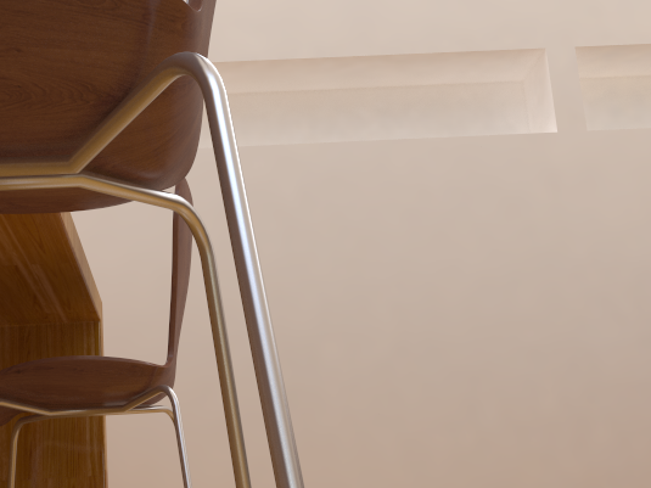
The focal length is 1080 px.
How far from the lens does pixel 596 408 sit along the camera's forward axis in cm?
293

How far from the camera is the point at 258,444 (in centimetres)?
279

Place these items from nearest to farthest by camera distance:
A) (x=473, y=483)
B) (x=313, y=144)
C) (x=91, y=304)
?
(x=91, y=304), (x=473, y=483), (x=313, y=144)

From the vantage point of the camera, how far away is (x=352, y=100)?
3.34 meters

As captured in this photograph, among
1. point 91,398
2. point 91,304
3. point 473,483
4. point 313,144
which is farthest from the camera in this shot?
point 313,144

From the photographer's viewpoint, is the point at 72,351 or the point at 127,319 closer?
the point at 72,351

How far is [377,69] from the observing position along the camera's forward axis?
3247mm

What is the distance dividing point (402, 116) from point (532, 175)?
0.47 m

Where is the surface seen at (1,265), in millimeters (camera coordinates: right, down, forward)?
(-506, 33, 1651)

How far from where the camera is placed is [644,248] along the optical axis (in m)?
3.08

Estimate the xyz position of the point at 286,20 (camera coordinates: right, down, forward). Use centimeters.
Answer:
(-11, -64, 315)

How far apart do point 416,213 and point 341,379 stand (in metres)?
0.51

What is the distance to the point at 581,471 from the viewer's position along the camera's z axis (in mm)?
2877

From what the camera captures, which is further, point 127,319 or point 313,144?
point 313,144

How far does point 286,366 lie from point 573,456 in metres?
0.79

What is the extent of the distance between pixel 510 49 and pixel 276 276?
96 cm

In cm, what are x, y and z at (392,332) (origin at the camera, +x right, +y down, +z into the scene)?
(18, 24, 292)

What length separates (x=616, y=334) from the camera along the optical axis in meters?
3.00

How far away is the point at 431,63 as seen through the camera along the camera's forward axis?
3244mm

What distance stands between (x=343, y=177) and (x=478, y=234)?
40 cm

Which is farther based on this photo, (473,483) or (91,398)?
(473,483)

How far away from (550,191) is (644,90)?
60cm

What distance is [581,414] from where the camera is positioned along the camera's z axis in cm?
292
